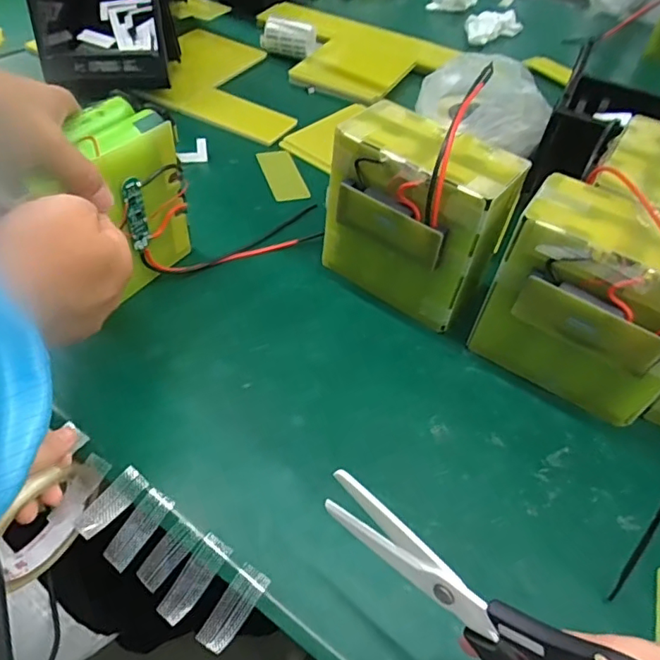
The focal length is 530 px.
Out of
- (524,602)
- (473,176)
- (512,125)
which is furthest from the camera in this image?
(512,125)

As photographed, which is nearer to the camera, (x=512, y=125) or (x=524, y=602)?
(x=524, y=602)

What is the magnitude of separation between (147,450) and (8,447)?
6.98 inches

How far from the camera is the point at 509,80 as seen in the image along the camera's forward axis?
668 mm

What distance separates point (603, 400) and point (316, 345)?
228 millimetres

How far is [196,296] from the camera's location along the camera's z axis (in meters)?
0.472

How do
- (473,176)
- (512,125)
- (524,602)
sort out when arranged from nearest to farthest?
(524,602), (473,176), (512,125)

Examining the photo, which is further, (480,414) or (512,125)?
(512,125)

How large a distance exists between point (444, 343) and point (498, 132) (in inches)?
12.11

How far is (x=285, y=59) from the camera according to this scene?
79.0 centimetres

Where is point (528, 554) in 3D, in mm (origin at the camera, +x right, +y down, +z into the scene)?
(131, 148, 352)

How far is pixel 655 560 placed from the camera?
35.2cm

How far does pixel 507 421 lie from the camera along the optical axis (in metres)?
0.416

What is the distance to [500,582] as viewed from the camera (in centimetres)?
34.2

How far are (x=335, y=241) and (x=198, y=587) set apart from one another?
30.2cm

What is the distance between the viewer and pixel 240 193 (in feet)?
1.934

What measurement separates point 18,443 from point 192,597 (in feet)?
0.543

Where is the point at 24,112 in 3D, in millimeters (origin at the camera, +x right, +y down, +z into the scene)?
(-180, -128, 315)

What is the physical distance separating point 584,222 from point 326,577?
0.285m

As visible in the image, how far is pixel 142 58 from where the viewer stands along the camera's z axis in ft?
2.139

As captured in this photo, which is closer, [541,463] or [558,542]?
[558,542]

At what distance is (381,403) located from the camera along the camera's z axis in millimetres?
423

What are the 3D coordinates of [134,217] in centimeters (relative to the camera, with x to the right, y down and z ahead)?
(-15.7, -9.0, 42.9)
